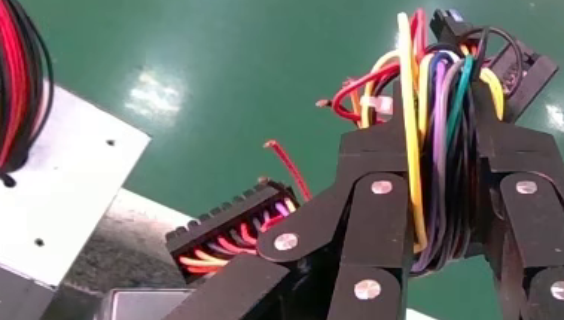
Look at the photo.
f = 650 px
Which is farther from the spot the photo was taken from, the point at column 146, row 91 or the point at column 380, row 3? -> the point at column 380, row 3
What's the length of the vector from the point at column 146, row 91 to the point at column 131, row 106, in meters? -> 0.06 m
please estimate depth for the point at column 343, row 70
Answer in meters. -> 1.81 m
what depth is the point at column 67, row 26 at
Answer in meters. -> 1.51 m
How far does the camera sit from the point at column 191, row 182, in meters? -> 1.42 m
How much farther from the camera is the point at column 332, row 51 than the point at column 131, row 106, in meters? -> 0.37 m
